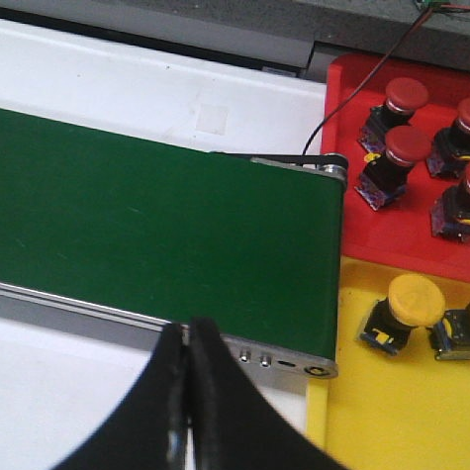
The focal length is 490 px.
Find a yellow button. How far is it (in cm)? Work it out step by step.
Position in the image: (416, 299)
Edges: (389, 300), (444, 300)
Apparent size = 444 - 389 = 55 px
Real size ≈ 3.6 cm
Distance from the camera = focal length * real size / apparent size = 490 * 3.6 / 55 = 32.1 cm
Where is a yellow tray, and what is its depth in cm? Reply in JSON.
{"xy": [409, 413], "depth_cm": 36.3}
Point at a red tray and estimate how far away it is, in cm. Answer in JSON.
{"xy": [393, 236], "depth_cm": 44.4}
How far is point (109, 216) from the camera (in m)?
0.361
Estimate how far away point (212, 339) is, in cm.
10.1
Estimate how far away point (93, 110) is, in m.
0.512
